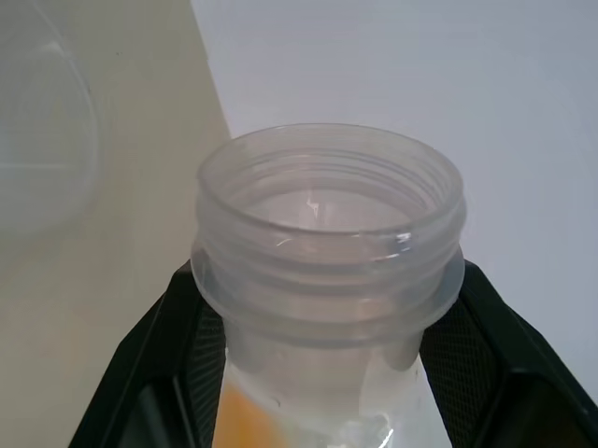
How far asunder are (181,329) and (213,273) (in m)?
0.012

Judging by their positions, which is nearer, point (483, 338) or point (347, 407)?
point (483, 338)

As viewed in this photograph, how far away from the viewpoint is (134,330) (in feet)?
0.212

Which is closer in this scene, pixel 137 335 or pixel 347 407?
pixel 137 335

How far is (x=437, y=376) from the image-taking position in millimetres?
77

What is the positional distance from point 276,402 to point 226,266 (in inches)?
1.68

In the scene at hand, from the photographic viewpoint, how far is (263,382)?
0.083 m

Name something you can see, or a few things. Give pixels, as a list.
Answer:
- wide-necked flask (326,252)

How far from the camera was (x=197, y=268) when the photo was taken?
7.2 cm

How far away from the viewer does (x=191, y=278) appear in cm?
7.1

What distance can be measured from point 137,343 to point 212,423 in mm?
25

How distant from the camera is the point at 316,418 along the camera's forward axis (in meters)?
0.093

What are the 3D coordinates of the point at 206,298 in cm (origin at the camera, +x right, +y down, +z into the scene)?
(-1.6, 1.4, 6.9)

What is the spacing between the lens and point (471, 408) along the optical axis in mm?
65

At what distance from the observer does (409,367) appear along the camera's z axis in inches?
3.29

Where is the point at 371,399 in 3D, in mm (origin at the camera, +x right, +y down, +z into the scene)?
(19, 42, 87)
